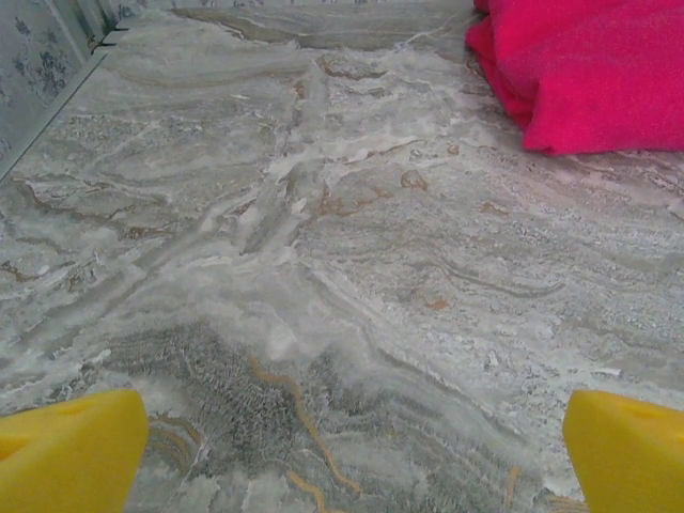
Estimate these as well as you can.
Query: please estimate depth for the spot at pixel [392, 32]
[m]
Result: 0.321 m
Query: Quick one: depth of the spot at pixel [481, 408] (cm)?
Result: 14.7 cm
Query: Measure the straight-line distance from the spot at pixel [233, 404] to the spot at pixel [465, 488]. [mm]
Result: 85 mm
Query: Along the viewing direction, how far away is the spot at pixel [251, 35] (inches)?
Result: 13.1 in
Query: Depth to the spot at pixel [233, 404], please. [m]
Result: 0.153 m
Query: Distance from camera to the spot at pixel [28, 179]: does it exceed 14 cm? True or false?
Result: true
